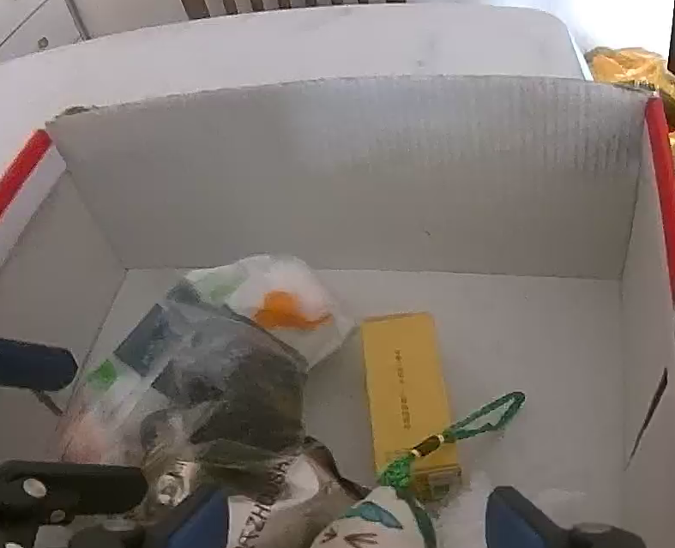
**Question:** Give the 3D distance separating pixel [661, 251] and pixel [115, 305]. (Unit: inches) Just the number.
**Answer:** 11.0

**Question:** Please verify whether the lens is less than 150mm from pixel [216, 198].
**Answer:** No.

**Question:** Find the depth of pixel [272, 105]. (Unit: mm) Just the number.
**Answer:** 262

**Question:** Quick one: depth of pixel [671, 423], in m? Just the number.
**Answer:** 0.154

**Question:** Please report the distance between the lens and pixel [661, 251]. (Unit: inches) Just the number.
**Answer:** 7.1

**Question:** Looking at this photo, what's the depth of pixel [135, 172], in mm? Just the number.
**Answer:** 301

